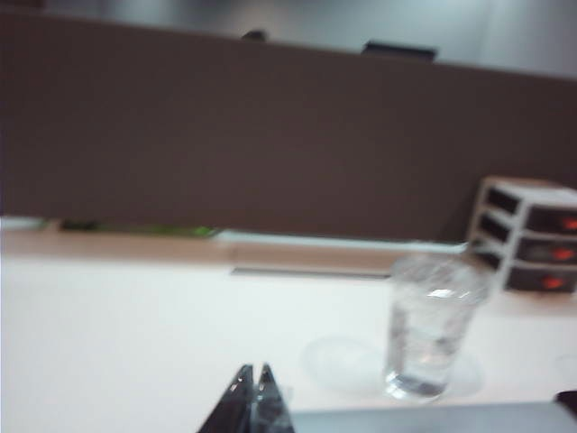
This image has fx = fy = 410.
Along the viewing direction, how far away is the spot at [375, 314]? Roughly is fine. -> 57 cm
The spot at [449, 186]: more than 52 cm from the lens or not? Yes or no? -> yes
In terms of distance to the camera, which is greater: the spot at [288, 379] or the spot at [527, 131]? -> the spot at [527, 131]
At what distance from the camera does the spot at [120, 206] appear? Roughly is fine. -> 72 cm
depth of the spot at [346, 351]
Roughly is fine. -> 48 cm
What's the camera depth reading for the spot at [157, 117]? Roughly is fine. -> 68 cm
